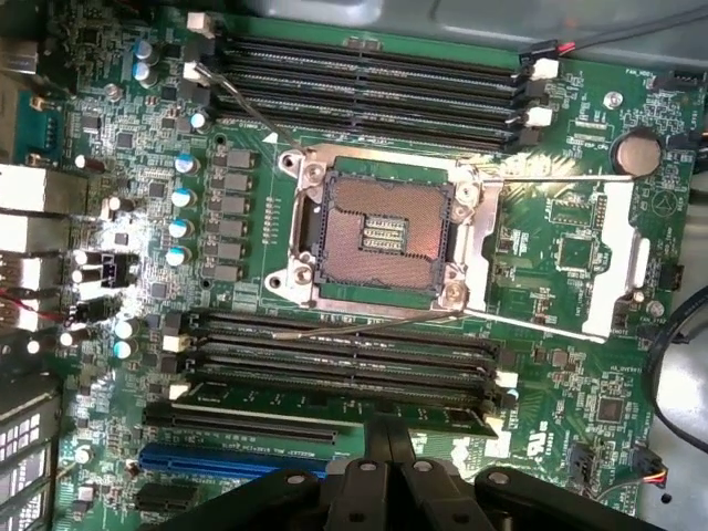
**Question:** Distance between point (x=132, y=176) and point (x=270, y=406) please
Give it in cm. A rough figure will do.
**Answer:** 12

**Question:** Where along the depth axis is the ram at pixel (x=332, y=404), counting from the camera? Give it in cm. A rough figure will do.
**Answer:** 19

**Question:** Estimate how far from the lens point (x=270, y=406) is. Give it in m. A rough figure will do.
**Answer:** 0.18

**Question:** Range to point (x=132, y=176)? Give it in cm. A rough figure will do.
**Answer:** 20

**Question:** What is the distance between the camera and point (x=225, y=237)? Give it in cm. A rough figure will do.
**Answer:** 20

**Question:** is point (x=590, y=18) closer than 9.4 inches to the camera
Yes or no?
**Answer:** Yes

